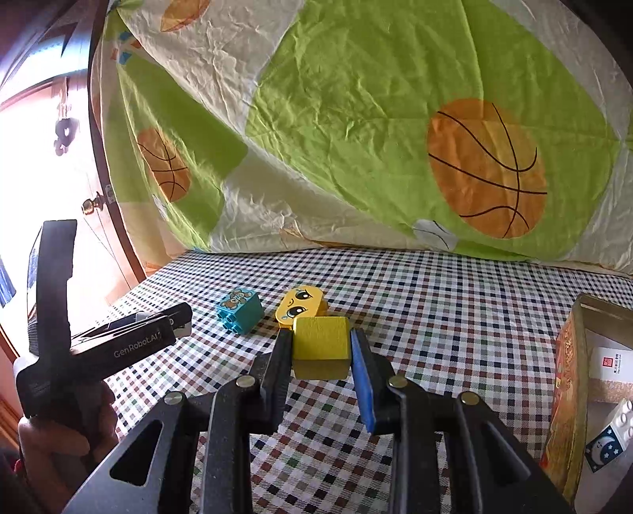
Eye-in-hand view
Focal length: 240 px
how wide the teal bear-print brick located at (239, 310) is? Tell me briefly. Around 0.047 meters across.
Estimate how far from the lens the yellow face brick located at (301, 303) is. Tell me briefly. 0.226 meters from the camera.
How far away from the viewer does the yellow cube sit? Tell me briefly. 0.109 meters or so.
